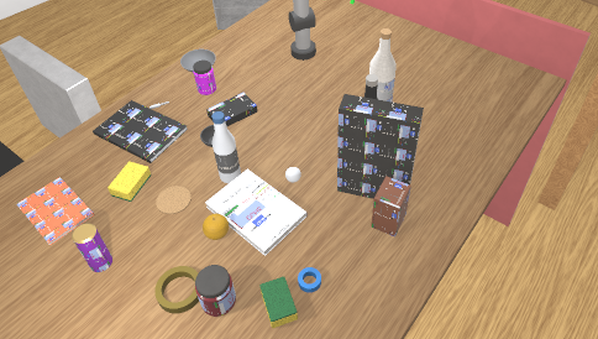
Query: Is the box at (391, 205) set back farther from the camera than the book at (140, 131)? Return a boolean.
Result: false
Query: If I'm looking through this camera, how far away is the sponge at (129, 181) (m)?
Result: 1.41 m
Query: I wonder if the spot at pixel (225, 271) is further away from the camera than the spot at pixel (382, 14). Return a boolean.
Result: false
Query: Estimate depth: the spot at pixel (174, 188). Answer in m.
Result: 1.43 m
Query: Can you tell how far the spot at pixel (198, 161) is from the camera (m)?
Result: 1.50 m
